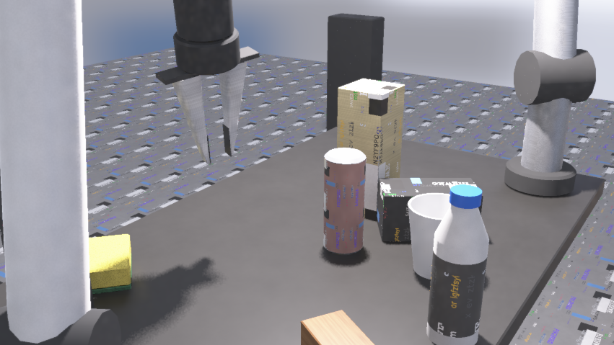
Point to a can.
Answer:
(343, 200)

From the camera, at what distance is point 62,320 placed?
1.101 ft

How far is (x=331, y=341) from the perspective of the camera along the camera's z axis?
0.562 metres

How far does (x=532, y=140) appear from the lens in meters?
1.020

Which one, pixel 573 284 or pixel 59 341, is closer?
pixel 59 341

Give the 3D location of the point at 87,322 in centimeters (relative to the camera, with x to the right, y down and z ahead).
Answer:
(-11.7, 8.0, 34.1)

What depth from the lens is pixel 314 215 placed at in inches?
37.55

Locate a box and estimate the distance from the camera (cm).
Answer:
(372, 131), 89.1 cm

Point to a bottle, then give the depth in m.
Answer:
(458, 271), 0.622 m

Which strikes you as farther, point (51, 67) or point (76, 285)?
point (76, 285)

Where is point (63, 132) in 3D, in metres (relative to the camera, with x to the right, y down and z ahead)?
(-0.124, -0.021, 0.324)

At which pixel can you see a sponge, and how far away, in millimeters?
[110,263], 755 millimeters

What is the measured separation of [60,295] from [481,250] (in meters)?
0.412

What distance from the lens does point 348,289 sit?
2.498 feet

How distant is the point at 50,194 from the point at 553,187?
2.817 feet

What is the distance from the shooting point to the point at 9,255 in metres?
0.330

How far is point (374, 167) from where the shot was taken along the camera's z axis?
0.908 meters

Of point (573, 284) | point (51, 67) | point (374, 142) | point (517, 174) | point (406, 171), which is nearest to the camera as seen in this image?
point (51, 67)

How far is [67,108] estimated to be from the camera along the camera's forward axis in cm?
32.5

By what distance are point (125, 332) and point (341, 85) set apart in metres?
1.621

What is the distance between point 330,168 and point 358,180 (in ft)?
0.128
